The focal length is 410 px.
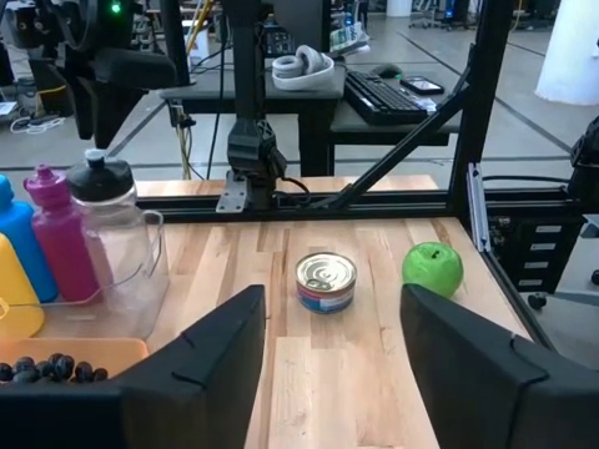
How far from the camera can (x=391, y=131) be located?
993mm

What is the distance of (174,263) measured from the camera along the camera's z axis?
0.650 m

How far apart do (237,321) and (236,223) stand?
0.677 meters

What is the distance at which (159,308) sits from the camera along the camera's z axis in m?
0.563

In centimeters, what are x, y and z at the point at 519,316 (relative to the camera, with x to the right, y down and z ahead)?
(29.2, 12.2, 53.0)

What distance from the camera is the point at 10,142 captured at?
3.629m

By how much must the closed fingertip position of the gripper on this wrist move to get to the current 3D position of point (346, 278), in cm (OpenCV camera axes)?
(5.3, 5.3, 43.2)

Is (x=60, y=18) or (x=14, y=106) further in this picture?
(x=14, y=106)

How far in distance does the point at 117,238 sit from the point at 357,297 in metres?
0.326

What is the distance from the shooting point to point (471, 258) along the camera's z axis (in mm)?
640

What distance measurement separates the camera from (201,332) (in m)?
0.075

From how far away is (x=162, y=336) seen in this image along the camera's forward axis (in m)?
0.519

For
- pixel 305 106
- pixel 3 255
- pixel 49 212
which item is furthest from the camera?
pixel 305 106

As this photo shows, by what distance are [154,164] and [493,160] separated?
2611 millimetres

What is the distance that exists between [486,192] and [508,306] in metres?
0.296

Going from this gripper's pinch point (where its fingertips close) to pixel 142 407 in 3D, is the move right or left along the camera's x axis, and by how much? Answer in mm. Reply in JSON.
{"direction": "left", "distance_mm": 25}

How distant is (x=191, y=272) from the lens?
0.630 m

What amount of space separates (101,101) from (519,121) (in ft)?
13.600

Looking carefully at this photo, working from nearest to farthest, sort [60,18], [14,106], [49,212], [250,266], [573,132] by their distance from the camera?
[60,18] → [49,212] → [250,266] → [573,132] → [14,106]

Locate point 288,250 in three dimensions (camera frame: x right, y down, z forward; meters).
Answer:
(-0.018, 0.043, 0.675)

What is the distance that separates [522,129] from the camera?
358.2 centimetres

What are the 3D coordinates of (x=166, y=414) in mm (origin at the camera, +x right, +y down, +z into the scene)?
(-15, 21, 44)

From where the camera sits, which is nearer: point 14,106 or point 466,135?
point 466,135

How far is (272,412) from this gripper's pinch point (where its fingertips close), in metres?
0.363

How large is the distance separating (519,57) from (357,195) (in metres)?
5.974

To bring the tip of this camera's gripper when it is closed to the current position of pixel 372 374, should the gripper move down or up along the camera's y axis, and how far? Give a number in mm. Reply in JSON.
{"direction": "down", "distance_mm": 152}

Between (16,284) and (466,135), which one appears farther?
(466,135)
